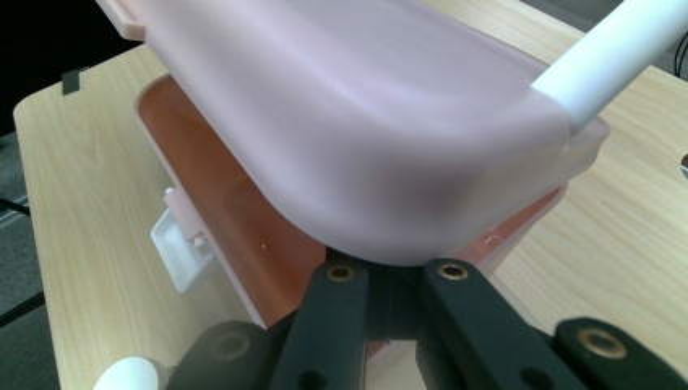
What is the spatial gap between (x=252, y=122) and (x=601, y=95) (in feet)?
0.298

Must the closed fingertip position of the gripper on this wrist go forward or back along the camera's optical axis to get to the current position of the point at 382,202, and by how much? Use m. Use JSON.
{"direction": "back", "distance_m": 0.038}

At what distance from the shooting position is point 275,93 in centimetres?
8.4

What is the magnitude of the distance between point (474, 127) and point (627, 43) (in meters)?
0.053

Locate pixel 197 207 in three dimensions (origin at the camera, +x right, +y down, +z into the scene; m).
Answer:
(-0.076, 0.007, 0.182)

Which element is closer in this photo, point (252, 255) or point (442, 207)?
point (442, 207)

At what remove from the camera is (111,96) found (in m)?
0.427

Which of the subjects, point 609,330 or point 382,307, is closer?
point 609,330

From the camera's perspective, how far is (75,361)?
265mm

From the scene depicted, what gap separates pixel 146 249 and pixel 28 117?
0.276m

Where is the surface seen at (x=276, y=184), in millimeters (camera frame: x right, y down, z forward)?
(-16, -2, 85)

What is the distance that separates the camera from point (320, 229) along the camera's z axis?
0.262 ft

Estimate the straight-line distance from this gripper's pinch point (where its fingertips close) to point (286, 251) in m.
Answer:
0.190

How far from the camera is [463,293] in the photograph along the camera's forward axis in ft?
0.215

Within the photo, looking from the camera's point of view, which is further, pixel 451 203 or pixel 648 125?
pixel 648 125

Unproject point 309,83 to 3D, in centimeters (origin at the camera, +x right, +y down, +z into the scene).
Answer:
(-0.8, -2.4, 7.8)

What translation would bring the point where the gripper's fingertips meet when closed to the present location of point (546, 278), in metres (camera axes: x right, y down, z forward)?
(0.142, 0.056, 0.148)

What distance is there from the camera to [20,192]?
1.203 metres

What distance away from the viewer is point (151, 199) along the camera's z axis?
13.33 inches

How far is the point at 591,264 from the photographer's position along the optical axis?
26.2cm

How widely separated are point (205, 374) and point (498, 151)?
6.8 centimetres

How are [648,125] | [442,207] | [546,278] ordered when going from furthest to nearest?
[648,125] → [546,278] → [442,207]

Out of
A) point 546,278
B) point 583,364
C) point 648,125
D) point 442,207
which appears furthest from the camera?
point 648,125

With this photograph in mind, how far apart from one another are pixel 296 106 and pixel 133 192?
33.0 cm

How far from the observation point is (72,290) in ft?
0.972

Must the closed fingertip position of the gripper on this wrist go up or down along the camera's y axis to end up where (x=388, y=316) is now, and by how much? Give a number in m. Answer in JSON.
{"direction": "down", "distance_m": 0.021}
